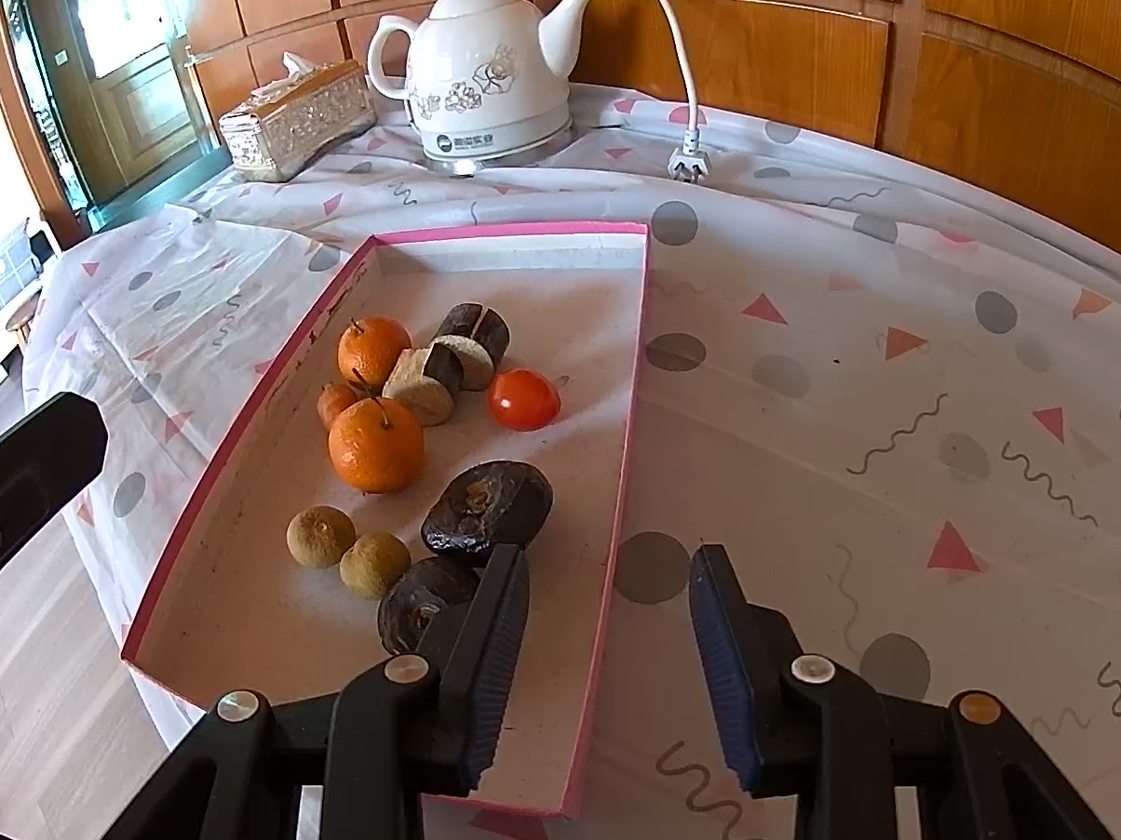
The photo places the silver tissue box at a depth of 532 millimetres.
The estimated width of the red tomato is 33 millimetres.
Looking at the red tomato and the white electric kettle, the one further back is the white electric kettle.
